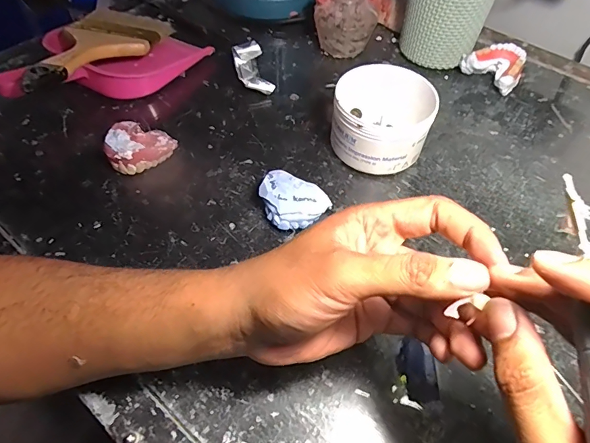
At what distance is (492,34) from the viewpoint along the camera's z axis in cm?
55.7

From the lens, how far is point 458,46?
46.8 centimetres

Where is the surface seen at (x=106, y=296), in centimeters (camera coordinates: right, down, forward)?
(-10.3, 4.1, 22.6)

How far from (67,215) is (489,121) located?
42.7 cm

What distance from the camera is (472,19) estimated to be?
445mm

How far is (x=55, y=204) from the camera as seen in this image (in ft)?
1.208

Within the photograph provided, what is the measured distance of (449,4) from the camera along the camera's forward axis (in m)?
0.431

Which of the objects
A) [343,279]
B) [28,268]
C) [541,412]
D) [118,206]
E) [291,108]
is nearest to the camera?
[541,412]

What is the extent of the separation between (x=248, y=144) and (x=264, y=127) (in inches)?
1.18

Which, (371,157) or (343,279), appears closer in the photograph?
(343,279)

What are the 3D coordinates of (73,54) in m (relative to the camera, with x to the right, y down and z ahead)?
(-0.221, -0.167, 0.413)

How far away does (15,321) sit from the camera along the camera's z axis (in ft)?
0.750

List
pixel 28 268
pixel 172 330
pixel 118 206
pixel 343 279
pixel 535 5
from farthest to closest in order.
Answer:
pixel 535 5
pixel 118 206
pixel 28 268
pixel 172 330
pixel 343 279

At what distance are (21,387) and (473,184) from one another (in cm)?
38.4

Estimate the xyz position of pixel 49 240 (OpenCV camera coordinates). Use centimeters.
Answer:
(-20.1, 1.5, 34.0)

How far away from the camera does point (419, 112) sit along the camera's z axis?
363 mm

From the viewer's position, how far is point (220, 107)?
448 mm

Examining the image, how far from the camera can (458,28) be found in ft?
1.478

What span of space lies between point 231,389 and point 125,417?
0.069 meters

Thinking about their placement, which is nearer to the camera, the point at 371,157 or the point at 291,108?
the point at 371,157

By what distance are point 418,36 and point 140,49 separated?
31.5cm

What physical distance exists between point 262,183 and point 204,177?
6.5cm

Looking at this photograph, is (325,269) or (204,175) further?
(204,175)
